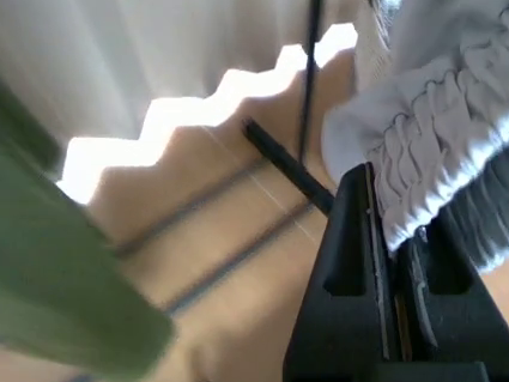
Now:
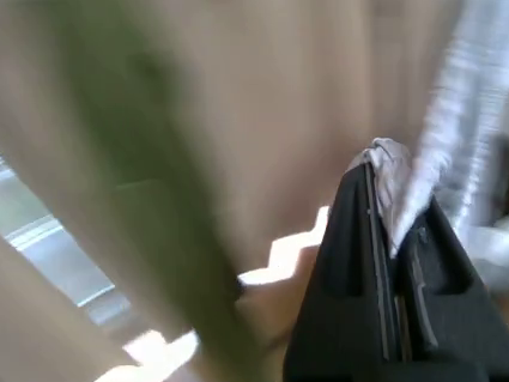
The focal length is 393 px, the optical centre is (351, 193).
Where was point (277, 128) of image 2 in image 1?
out of view
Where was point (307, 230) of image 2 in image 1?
[167, 95]
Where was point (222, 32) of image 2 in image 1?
out of view
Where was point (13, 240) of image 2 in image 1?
out of view
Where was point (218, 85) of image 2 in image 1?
out of view
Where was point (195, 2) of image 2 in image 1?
out of view
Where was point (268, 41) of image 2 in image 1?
out of view
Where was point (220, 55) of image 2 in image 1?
out of view
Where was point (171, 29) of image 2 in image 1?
out of view
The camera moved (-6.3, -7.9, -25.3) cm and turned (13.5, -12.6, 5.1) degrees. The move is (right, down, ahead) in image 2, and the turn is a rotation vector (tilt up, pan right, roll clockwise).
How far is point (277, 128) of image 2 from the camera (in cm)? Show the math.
In image 1: out of view, so can't triangulate
Depth by eye ~ 83.5 cm
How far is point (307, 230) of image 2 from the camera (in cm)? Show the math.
In image 1: (167, 95)
Lens distortion: small
Corrected for the turn = (167, 95) rotated by (-13.5, 12.6, -5.1) degrees = (264, 205)
Shift in x = 264 - 307 = -43 px
Pixels from centre = 264 - 351 = -87 px
Depth = (focal length * move right - pixels from centre * move ahead) / shift = (393 * (-6.3) - (-87) * (-25.3)) / (-43) = (-2475.9 - 2201.1) / (-43) = -4677 / (-43) = 108.8 cm
